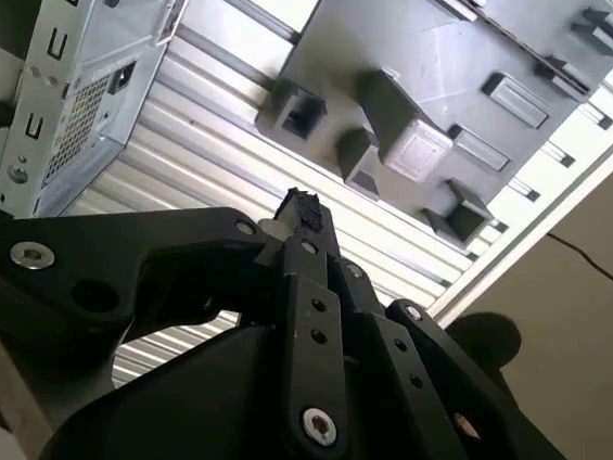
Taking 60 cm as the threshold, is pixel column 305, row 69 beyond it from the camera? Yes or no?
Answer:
no
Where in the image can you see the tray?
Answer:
column 423, row 61
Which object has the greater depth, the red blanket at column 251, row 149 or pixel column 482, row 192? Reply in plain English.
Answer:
I don't see the red blanket anywhere in the frame.
